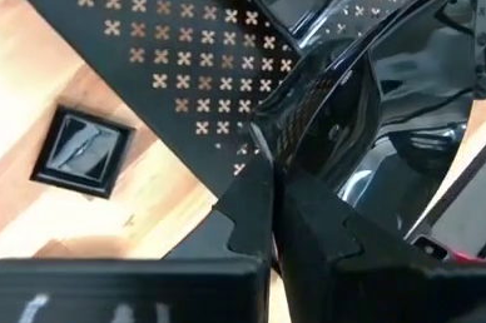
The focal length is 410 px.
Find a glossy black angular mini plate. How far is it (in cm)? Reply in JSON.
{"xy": [84, 148], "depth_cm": 32.2}
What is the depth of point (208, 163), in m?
0.210
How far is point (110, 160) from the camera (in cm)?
33.2
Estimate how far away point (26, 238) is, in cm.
32.1
